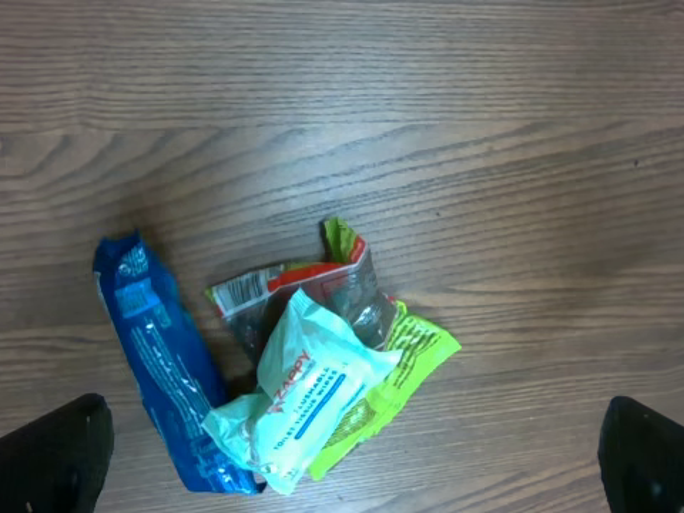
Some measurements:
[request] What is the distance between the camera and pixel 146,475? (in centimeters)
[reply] 32.7 centimeters.
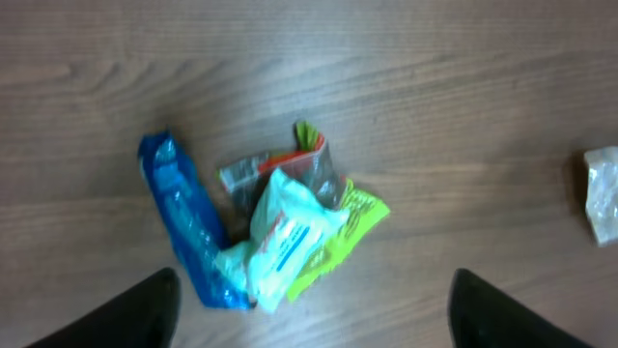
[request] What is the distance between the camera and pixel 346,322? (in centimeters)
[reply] 37.2 centimeters.
